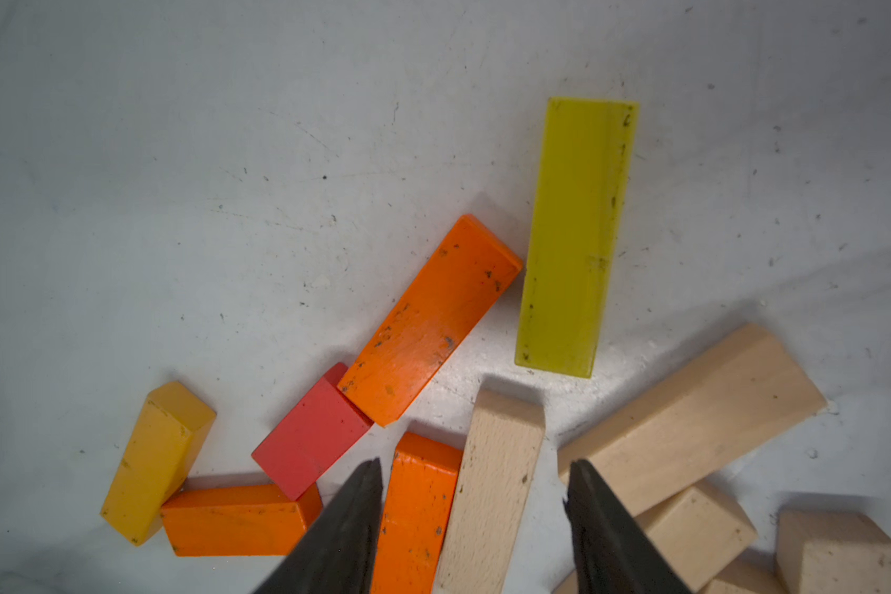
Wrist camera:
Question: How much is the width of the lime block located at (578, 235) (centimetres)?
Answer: 2.8cm.

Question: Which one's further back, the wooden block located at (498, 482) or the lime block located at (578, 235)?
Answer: The wooden block.

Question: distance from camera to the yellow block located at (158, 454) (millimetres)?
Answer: 177mm.

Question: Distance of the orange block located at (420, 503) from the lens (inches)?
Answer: 6.0in.

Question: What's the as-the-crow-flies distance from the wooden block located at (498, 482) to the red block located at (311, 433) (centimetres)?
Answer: 8.4cm.

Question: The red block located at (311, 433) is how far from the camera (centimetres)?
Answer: 15.7cm.

